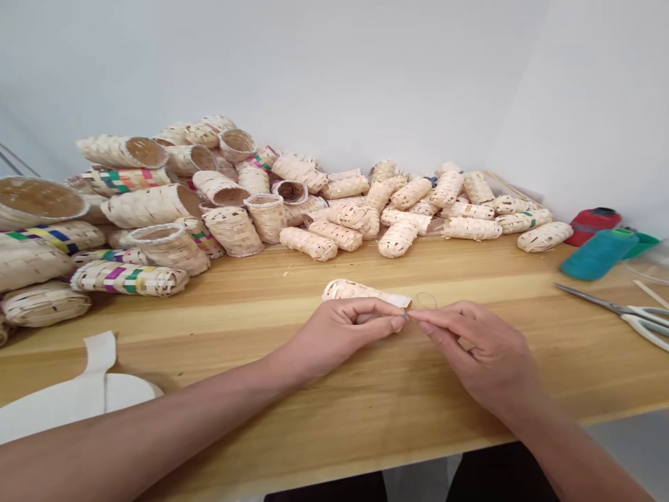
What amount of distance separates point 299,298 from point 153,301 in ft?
0.683

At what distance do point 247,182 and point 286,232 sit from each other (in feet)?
0.544

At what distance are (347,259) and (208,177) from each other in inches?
12.18

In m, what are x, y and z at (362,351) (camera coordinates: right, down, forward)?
(0.033, 0.150, 0.245)

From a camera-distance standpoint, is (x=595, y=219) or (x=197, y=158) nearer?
(x=595, y=219)

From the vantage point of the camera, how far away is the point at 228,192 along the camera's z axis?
0.491 metres

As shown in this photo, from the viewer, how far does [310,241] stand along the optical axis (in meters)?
0.399

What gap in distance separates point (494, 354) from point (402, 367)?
0.347 feet

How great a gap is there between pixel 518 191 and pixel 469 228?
12.95 inches

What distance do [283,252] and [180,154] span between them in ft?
0.951

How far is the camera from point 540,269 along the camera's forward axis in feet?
1.087

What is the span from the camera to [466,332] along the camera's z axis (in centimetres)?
16.2

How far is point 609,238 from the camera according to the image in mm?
249

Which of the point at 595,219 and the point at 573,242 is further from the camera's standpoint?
the point at 573,242

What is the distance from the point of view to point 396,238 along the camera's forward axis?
0.380 meters

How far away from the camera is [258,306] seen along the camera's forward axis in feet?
1.063

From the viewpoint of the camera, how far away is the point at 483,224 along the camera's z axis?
0.397 meters

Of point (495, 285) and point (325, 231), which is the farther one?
point (325, 231)

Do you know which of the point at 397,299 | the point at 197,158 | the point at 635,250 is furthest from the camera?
the point at 197,158

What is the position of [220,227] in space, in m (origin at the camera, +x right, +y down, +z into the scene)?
(-0.183, -0.052, 0.399)

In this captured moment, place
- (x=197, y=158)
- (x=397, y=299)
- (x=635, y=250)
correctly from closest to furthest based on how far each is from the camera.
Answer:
(x=397, y=299) → (x=635, y=250) → (x=197, y=158)

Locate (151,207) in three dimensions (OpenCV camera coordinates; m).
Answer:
(-0.289, -0.093, 0.411)

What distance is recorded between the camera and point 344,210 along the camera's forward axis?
397mm
